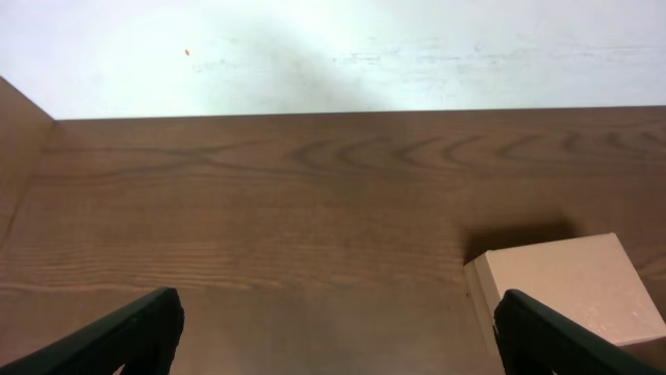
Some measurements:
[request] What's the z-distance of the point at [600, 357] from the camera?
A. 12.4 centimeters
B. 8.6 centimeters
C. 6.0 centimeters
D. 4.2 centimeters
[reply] C. 6.0 centimeters
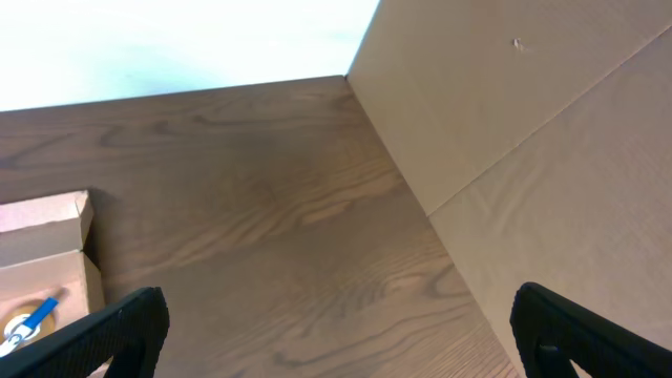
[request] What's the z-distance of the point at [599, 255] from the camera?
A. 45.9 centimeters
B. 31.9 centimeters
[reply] A. 45.9 centimeters
